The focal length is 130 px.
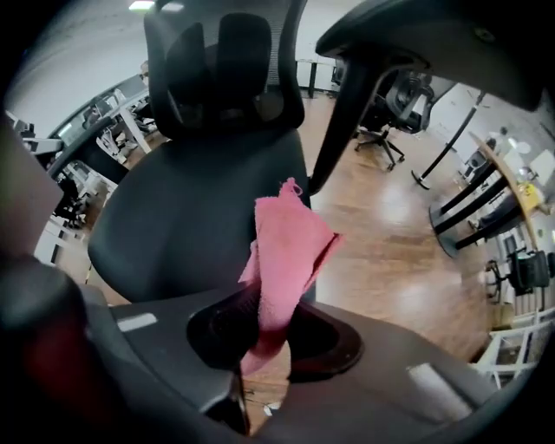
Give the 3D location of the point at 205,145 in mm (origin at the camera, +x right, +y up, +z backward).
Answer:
(-170, 181, -263)

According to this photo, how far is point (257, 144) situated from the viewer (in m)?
0.239

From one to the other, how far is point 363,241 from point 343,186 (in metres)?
0.416

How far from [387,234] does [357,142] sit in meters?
1.041

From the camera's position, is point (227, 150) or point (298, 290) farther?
point (227, 150)

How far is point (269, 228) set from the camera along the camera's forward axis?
0.095 m

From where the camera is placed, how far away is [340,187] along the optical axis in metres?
0.863

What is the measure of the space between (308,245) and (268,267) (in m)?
0.030

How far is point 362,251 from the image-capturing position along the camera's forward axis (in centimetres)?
67.6

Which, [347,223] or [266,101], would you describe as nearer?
[266,101]

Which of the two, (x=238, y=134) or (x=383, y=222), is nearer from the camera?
(x=238, y=134)

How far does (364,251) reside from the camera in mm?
676

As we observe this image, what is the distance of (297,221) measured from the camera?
92mm

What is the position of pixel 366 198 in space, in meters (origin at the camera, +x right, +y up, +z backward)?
(0.641, 0.166, -0.828)

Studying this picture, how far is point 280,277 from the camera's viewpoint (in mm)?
78

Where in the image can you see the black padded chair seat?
[186, 212]

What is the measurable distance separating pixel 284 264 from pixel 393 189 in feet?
4.238

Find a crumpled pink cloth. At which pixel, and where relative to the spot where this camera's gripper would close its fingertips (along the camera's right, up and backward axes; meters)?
(286,248), offset (0.013, 0.035, 0.022)

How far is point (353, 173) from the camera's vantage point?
93.5cm
